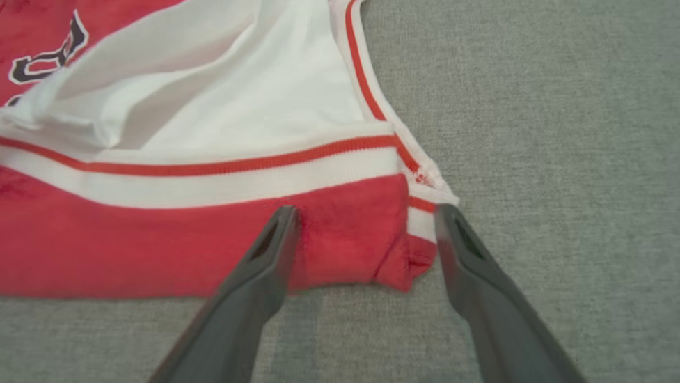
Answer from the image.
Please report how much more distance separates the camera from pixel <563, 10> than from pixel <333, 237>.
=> 0.055 metres
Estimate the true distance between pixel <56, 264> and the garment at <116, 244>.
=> 0.024 metres
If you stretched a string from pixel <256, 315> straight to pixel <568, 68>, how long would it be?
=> 0.155 metres
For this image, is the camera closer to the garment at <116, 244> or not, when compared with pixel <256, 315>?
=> no
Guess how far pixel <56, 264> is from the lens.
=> 0.116 metres
